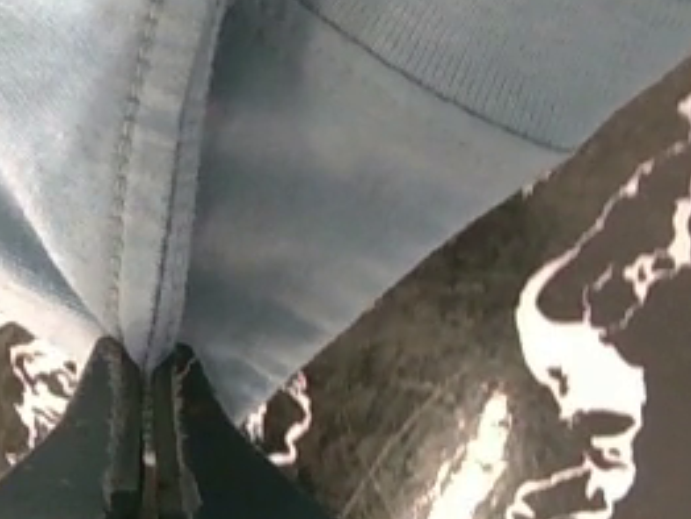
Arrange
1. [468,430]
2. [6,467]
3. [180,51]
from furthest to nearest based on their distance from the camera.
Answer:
[6,467] > [468,430] > [180,51]

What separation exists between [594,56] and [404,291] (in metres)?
0.050

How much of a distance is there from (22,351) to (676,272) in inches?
4.37

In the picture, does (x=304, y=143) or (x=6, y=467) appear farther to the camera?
(x=6, y=467)

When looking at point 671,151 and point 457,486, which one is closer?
point 671,151

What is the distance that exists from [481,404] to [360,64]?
71 millimetres

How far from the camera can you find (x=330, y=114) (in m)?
0.140

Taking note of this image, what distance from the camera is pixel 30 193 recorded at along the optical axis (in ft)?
0.463

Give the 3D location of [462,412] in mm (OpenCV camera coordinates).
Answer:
(19, 26, 183)

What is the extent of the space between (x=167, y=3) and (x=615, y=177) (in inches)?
2.63

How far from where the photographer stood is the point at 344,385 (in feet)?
0.598

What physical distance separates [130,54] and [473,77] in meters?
0.044

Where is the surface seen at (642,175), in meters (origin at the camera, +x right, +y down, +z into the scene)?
(0.040, -0.012, 0.150)

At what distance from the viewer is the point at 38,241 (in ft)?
0.486

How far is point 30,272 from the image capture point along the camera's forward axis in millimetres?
150

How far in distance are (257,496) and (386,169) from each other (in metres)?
0.065

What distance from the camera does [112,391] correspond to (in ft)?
0.384

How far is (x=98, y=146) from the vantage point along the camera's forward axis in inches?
5.37

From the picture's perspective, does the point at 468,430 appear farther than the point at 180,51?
Yes

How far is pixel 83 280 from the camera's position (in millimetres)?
147

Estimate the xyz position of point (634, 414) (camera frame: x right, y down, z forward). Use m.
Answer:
(0.046, 0.025, 0.179)

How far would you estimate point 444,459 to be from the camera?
191 mm

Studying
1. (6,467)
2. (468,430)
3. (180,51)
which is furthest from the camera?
(6,467)
